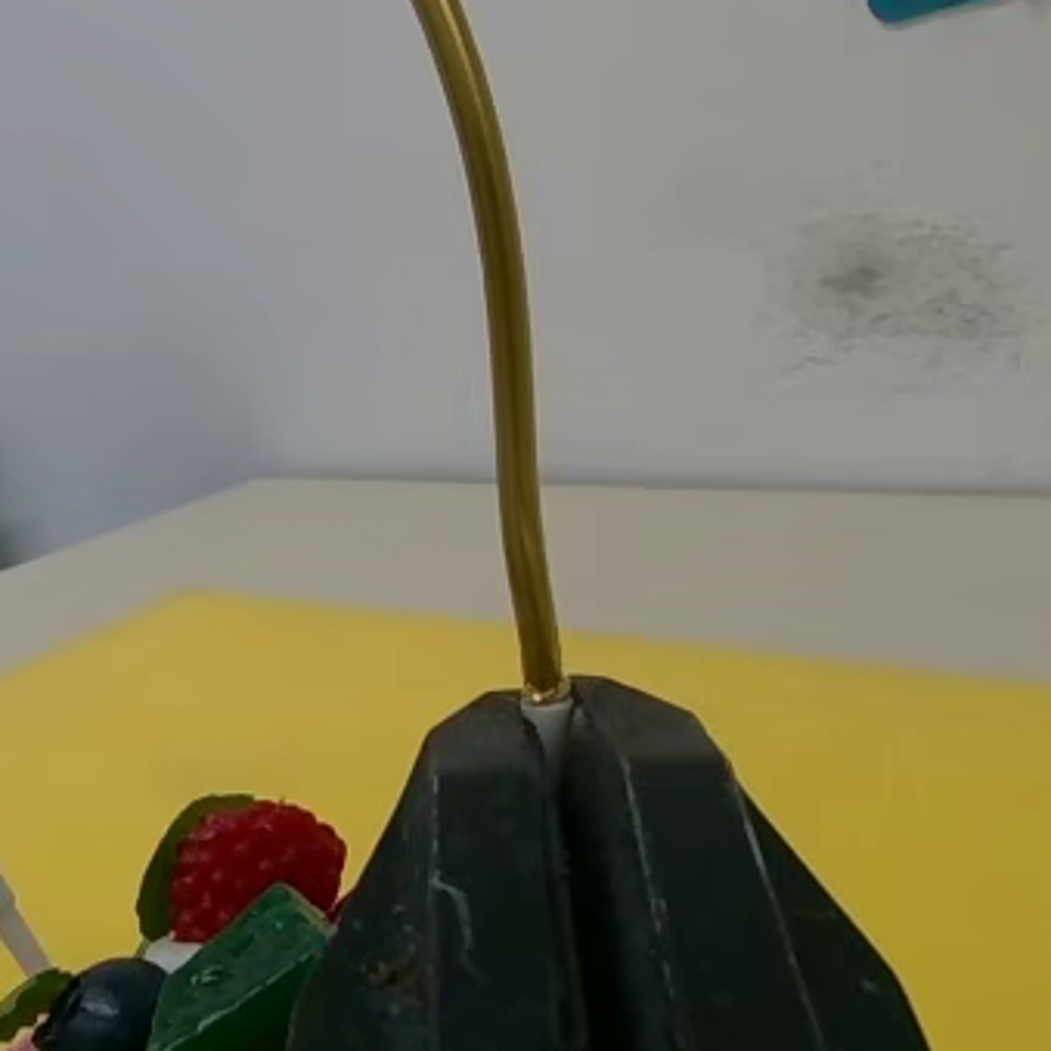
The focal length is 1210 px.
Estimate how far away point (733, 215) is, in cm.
64.6
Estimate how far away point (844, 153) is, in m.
0.602
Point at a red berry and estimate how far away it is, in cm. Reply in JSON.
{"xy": [243, 851], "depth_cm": 13.0}
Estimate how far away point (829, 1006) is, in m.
0.063
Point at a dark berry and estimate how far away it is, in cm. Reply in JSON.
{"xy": [91, 1037], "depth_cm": 11.5}
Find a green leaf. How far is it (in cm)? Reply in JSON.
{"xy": [29, 1002], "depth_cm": 12.3}
